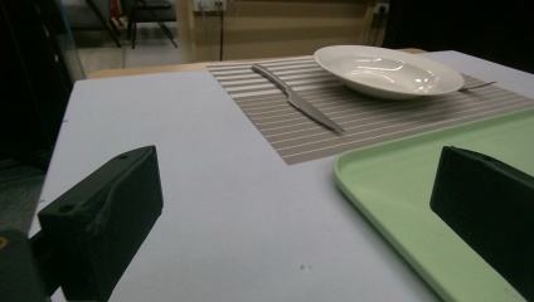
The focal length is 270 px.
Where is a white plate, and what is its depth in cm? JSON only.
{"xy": [392, 74], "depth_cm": 45.9}
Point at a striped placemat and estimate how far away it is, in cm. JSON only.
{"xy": [377, 121], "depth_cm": 33.4}
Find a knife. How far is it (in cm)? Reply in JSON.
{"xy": [299, 103], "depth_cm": 35.4}
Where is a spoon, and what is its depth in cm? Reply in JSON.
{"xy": [484, 84], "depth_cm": 46.9}
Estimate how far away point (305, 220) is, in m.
0.199
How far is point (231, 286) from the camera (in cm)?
15.6
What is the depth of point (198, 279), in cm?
15.8
